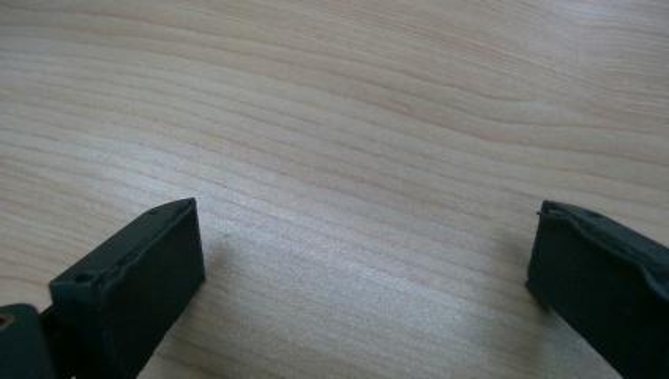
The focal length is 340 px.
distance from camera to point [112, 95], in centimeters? 12.4 cm
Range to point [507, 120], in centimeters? 11.8 cm
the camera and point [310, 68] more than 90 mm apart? yes
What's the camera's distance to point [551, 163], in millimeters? 111 mm
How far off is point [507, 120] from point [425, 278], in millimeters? 64 mm
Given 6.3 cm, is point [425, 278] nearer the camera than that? no
